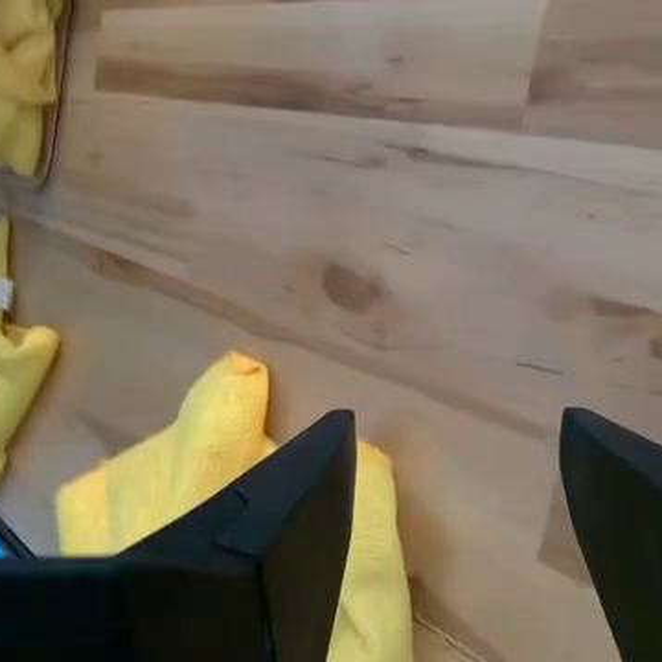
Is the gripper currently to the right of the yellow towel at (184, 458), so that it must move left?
Yes
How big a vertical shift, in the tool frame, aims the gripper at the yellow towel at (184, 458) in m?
0.076 m down
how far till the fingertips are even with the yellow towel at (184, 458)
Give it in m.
Approx. 0.110 m
